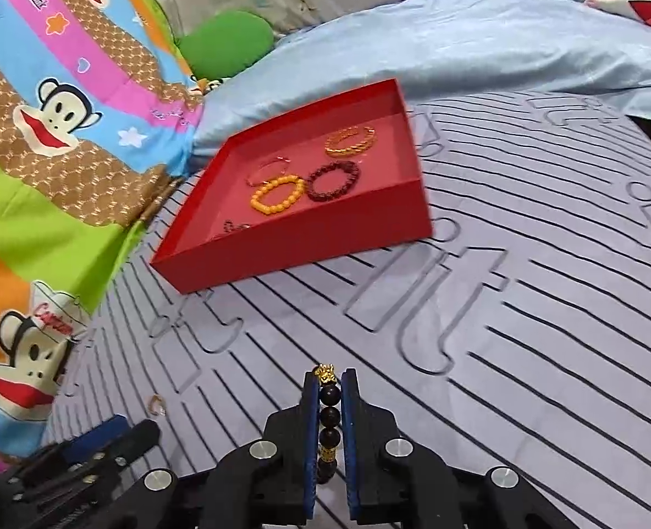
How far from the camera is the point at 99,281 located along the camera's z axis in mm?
449

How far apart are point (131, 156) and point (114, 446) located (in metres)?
0.57

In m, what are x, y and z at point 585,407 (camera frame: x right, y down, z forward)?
(0.126, 0.065, 0.118)

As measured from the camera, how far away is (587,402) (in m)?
0.12

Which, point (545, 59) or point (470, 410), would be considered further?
point (545, 59)

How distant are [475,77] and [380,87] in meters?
0.17

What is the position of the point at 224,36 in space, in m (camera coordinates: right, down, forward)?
(-0.348, -0.805, 0.955)

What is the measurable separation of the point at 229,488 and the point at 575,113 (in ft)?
1.38

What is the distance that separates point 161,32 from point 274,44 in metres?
0.42

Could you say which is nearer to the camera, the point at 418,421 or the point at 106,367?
the point at 418,421

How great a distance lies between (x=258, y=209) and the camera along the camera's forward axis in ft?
1.15

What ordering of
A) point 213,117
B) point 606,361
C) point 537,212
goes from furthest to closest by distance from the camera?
1. point 213,117
2. point 537,212
3. point 606,361

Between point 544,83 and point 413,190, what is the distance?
39.2cm

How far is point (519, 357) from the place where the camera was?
0.15 meters

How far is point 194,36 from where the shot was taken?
0.94m

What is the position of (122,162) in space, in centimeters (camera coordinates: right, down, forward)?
(-38.1, -20.2, 54.4)

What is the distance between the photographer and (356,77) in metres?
0.47

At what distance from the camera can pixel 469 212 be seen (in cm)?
23.4

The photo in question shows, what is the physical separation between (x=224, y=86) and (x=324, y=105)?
2.209ft

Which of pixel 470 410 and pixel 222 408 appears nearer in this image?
pixel 470 410

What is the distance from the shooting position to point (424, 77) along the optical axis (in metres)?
0.43

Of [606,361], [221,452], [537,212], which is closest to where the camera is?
[606,361]

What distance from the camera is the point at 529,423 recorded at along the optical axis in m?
0.13
